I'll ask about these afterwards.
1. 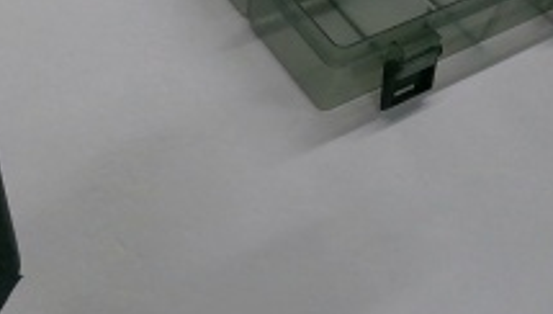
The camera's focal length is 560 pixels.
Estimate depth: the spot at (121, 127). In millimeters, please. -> approximately 235 mm
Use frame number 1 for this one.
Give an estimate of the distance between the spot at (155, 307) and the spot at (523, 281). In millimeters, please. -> approximately 139 mm
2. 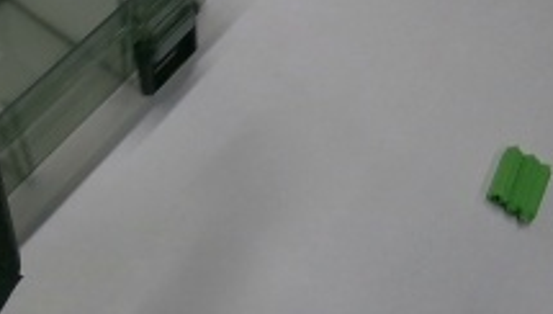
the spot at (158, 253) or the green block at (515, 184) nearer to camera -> the spot at (158, 253)
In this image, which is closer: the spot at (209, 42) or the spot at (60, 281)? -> the spot at (60, 281)
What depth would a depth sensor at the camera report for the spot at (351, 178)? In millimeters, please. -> approximately 200 mm
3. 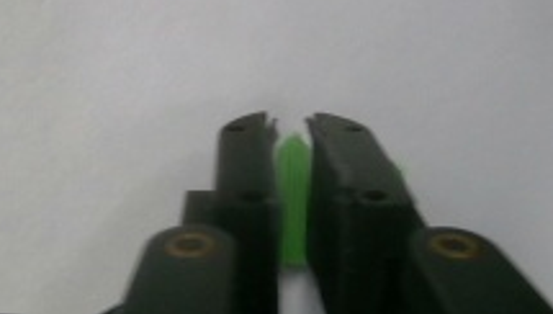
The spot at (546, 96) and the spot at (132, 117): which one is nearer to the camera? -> the spot at (132, 117)
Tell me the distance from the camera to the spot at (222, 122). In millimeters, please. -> approximately 116 mm
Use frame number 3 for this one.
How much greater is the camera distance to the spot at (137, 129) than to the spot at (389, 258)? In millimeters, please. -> approximately 28 mm
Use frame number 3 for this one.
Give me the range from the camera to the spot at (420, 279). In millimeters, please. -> approximately 73 mm
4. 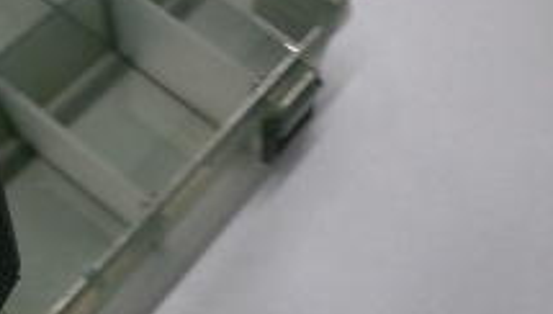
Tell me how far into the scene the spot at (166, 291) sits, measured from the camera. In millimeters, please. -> approximately 176 mm
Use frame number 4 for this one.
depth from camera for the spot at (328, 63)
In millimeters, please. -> approximately 225 mm
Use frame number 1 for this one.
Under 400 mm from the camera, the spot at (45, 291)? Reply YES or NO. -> YES
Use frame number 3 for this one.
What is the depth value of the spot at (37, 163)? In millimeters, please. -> approximately 106 mm
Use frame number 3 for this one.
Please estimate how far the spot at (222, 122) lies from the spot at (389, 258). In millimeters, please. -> approximately 48 mm
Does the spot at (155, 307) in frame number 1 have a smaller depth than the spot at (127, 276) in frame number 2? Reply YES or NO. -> NO
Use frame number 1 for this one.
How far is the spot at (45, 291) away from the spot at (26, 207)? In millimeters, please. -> approximately 37 mm
